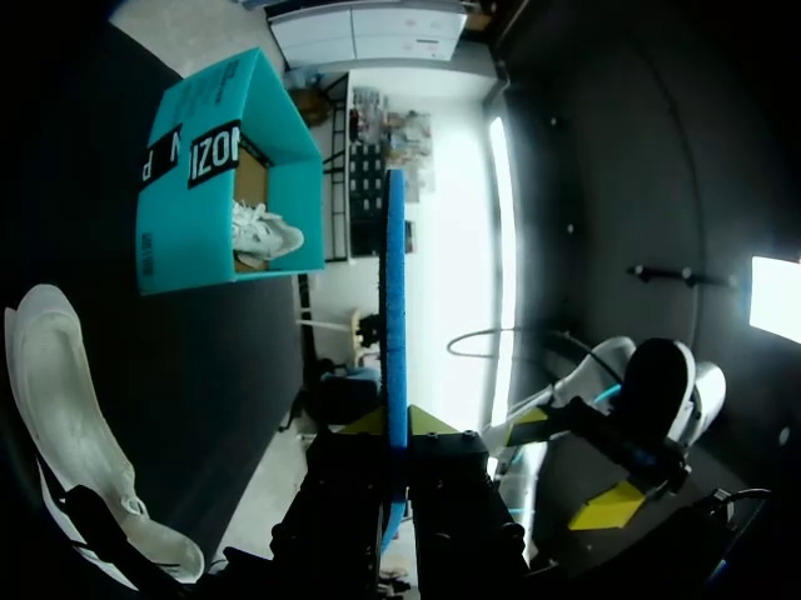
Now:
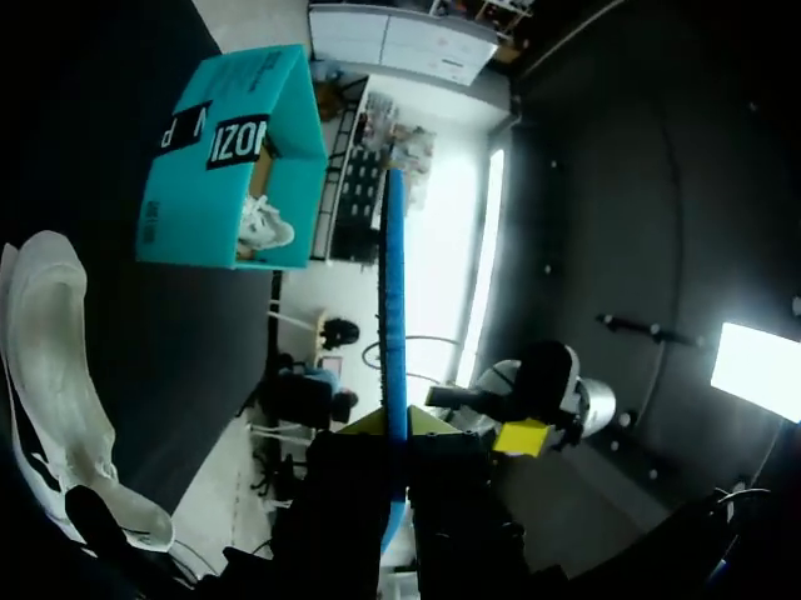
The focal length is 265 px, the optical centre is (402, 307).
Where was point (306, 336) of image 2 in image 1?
[342, 338]
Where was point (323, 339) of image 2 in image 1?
[360, 337]
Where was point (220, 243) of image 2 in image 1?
[216, 258]
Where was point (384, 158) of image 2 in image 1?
[385, 148]
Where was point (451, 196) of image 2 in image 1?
[459, 173]
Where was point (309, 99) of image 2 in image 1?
[285, 100]
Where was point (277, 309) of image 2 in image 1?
[309, 316]
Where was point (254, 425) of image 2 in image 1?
[305, 434]
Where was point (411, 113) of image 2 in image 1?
[400, 99]
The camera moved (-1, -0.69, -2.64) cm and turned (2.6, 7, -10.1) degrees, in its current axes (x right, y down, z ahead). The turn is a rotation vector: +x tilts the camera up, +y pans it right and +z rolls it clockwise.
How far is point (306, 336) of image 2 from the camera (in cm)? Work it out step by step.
Match in image 1: (342, 338)
Lens distortion: small
With the camera's turn undone = (342, 338) rotated by (-2.6, -7, 10.1) degrees = (301, 337)
Shift in x = 301 - 306 = -5 px, too small to triangulate
Estimated depth ≈ 309.9 cm
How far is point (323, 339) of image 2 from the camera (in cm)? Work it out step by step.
Match in image 1: (360, 337)
Lens distortion: small
With the camera's turn undone = (360, 337) rotated by (-2.6, -7, 10.1) degrees = (320, 339)
Shift in x = 320 - 323 = -3 px, too small to triangulate
Estimated depth ≈ 275.2 cm
